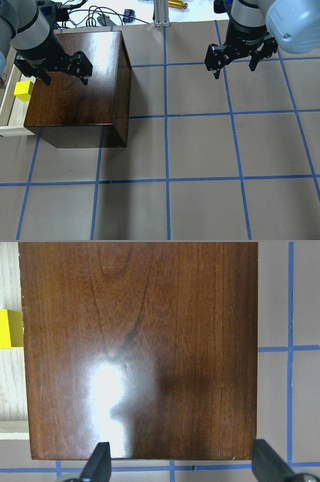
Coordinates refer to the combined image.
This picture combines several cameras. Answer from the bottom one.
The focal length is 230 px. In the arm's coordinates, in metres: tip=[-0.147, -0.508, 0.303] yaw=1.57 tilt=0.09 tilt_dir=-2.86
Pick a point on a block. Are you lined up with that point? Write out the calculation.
Block: pixel (10, 328)
Going straight down, the gripper lands at: (175, 412)
Error right in the picture ≈ -0.213 m
Error up in the picture ≈ 0.105 m
Picture right, in the arm's axes = (cos(yaw), sin(yaw)) = (cos(1.57), sin(1.57)) = (0.001, 1.000)
Picture up, in the arm's axes = (-sin(yaw), cos(yaw)) = (-1.000, 0.001)
Move = error right × picture right + error up × picture up = -0.213 × (0.001, 1.000) + 0.105 × (-1.000, 0.001) = (-0.105, -0.213) m
New position = tip + move = (-0.147, -0.508) + (-0.105, -0.213) = (-0.252, -0.721) m
Distance to move = √((-0.105)² + (-0.213)²) = 0.237 m
Lined up (within 0.02 m)? 0.237 ≥ 0.02, so no
